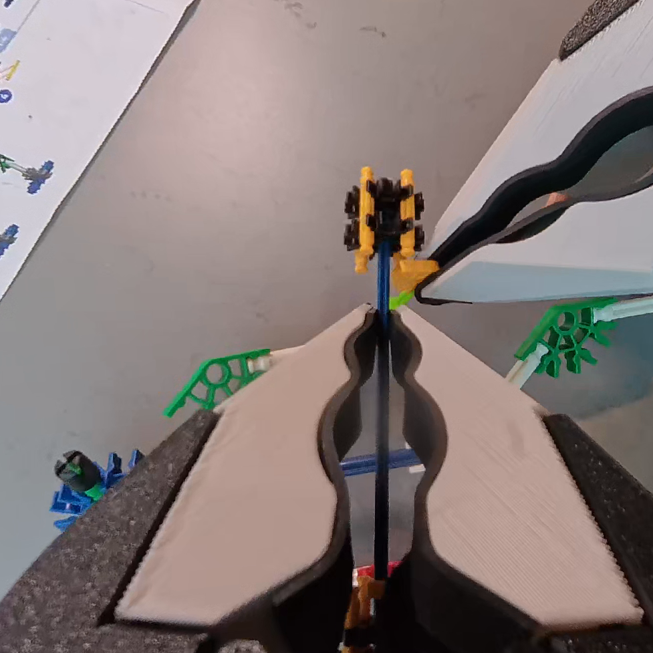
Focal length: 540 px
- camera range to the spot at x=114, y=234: 0.24 meters.
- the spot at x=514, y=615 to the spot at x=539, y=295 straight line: 0.09 meters.
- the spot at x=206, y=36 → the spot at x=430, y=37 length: 0.10 meters.
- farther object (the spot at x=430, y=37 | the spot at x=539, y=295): The spot at x=430, y=37.
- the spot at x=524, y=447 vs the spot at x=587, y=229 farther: The spot at x=587, y=229.
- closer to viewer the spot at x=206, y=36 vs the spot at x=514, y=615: The spot at x=514, y=615.
